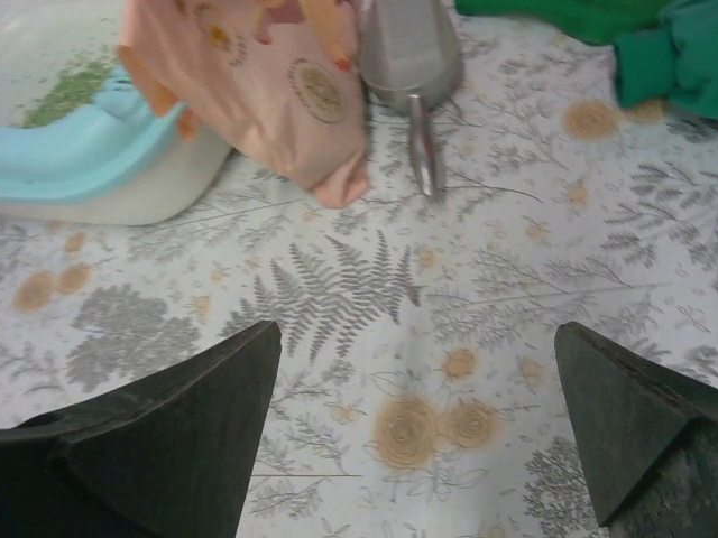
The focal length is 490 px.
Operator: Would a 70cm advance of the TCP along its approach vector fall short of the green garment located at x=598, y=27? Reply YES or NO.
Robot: NO
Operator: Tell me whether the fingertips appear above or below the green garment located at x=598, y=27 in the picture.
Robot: Below
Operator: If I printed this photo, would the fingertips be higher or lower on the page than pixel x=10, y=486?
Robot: Higher
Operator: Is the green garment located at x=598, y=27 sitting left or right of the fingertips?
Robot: Right
